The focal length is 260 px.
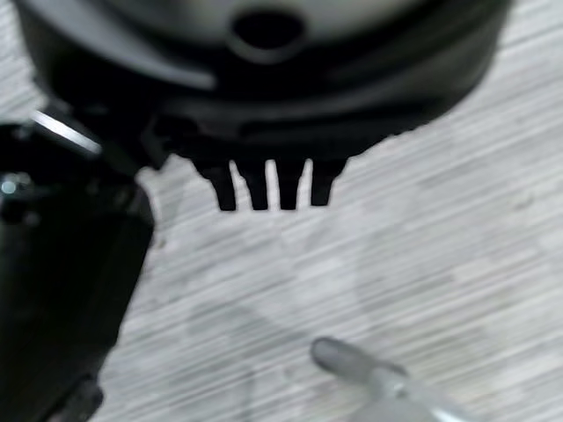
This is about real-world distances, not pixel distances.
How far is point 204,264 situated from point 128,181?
0.667 metres

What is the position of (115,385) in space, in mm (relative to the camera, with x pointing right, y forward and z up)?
(-445, 717, -446)

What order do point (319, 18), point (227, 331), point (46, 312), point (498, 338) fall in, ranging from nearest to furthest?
point (319, 18), point (46, 312), point (498, 338), point (227, 331)

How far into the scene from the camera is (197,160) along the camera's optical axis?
0.088m

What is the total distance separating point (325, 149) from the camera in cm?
7.3

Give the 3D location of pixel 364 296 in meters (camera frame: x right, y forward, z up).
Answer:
(0.186, 0.588, -0.169)

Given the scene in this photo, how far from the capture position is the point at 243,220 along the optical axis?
2.305 feet

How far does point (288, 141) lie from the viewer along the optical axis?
6.8 cm

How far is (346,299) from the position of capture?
597 mm

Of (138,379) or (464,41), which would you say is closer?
(464,41)

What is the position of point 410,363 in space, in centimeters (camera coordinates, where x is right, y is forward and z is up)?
(26.5, 54.3, -29.2)

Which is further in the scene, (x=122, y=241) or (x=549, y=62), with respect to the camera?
(x=549, y=62)

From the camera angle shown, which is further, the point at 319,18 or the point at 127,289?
the point at 127,289

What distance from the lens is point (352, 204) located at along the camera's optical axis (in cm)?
63.0

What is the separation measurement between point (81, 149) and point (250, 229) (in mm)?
629

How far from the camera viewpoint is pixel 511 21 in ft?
1.994

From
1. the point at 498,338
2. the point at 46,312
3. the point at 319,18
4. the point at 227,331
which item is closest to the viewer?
the point at 319,18

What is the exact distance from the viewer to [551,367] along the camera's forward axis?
481mm

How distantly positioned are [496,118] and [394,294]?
0.449 meters

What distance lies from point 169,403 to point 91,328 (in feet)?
2.481

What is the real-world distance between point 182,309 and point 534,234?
0.814m

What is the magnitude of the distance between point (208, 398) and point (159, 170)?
729 millimetres

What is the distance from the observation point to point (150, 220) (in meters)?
0.086
